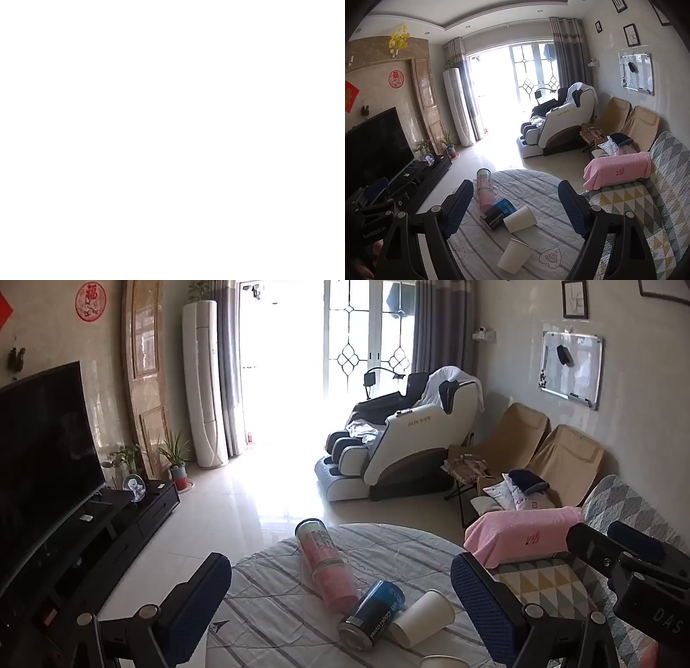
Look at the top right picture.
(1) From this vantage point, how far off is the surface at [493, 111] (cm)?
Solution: It's about 315.2 cm away.
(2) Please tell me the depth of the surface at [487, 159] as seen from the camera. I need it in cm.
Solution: About 222.3 cm from the camera.
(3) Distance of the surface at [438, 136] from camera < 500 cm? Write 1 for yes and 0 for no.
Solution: 1
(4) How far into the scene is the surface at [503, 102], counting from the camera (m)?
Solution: Around 3.010 m.
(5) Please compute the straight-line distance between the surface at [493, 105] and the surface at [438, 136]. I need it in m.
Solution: 1.517 m
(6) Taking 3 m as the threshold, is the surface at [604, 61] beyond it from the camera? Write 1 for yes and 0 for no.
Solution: 0
